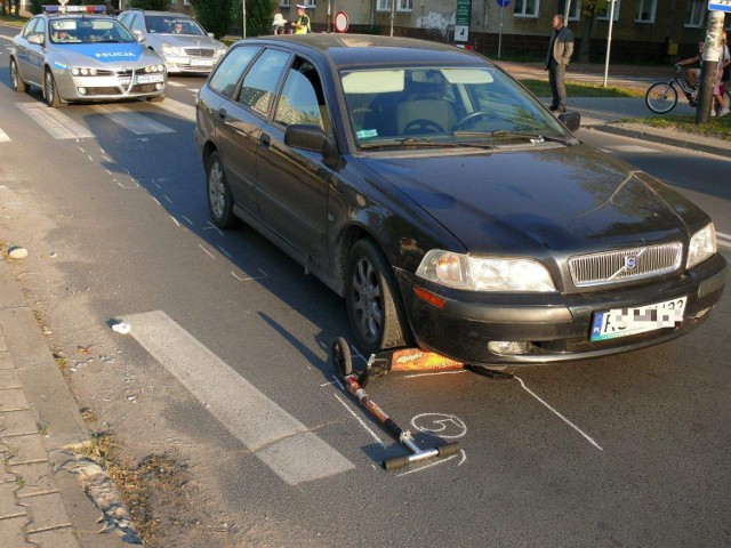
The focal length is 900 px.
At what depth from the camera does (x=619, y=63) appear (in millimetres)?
38750

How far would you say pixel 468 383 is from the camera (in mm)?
4906

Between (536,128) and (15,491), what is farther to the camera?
(536,128)

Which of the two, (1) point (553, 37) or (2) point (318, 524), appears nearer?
(2) point (318, 524)

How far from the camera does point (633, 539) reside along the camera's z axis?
352cm

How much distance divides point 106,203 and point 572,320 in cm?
610

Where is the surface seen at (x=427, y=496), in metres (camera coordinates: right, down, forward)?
(0.26, 0.94, 3.80)

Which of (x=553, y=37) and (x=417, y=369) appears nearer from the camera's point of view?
(x=417, y=369)

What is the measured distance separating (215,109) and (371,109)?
7.81 ft

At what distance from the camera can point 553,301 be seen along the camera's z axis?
425cm

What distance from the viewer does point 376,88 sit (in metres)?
5.77

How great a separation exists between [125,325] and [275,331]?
96cm

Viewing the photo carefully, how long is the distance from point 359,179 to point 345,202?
0.17m

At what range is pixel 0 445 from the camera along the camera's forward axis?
4020mm

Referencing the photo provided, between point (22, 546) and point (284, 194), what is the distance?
3279mm

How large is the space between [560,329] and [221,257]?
3.69 m

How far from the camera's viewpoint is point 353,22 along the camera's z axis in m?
44.2

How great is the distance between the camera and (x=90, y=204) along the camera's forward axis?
9.05 meters

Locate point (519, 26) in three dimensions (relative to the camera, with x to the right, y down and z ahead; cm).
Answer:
(649, -1045, 3806)

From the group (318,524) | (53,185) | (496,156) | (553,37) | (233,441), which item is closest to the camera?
(318,524)

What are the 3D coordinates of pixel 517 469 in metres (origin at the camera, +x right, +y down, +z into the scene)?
(0.68, 0.88, 4.03)

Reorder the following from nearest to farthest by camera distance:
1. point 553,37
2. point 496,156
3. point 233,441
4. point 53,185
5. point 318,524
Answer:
point 318,524 → point 233,441 → point 496,156 → point 53,185 → point 553,37

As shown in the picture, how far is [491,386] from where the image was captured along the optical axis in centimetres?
487
